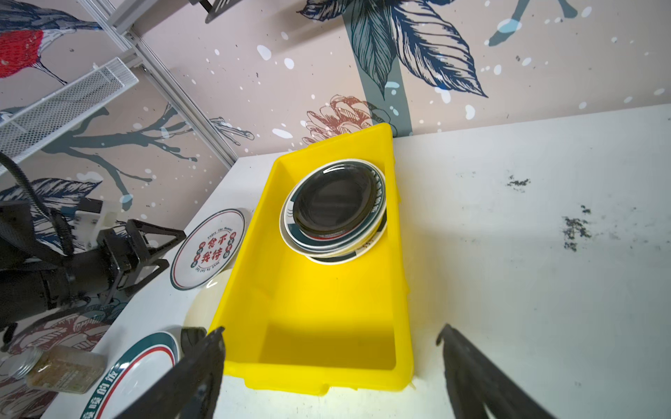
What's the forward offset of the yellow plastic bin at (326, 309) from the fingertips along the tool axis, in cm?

To be level with the yellow plastic bin, the gripper must still advance 18.7 centimetres.

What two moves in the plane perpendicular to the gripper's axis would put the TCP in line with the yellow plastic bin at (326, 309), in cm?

To line the gripper up with the yellow plastic bin at (326, 309) in its own frame, it should move 1.0 centimetres to the left and 19.8 centimetres down.

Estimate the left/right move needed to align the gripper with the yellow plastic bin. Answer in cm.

Measured sideways from the fingers, the position of the yellow plastic bin is 1.0 centimetres to the left.

